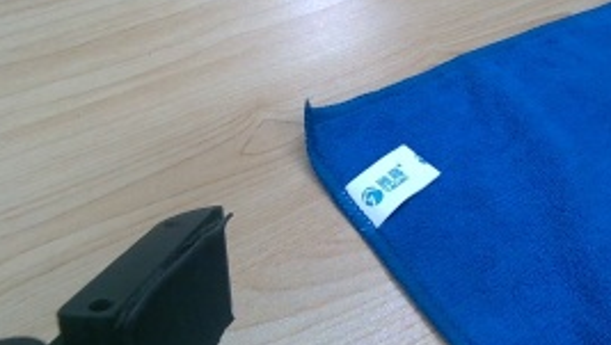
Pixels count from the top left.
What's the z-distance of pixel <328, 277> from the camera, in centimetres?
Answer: 16.9 cm
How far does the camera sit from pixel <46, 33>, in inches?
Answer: 9.3 in
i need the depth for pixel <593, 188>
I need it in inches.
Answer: 7.6 in
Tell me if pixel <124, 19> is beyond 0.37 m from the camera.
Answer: No
